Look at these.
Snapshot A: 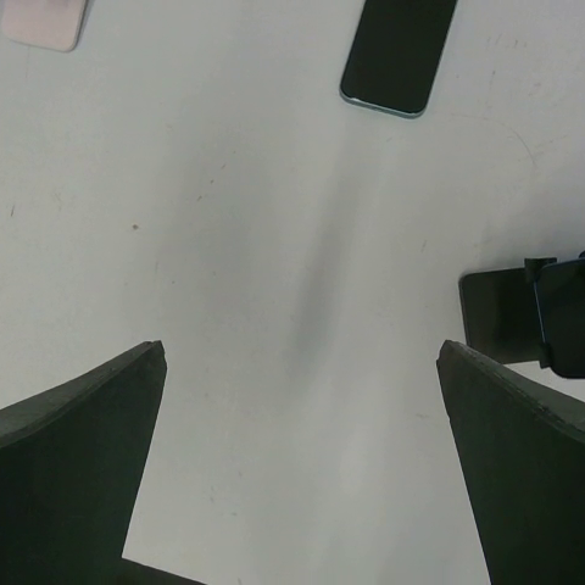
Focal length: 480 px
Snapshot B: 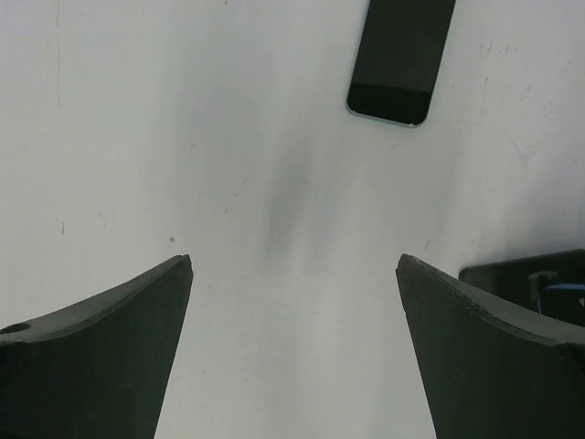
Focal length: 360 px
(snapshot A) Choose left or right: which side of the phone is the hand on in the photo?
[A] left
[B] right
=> [A]
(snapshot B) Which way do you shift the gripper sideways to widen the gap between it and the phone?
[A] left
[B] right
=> [A]
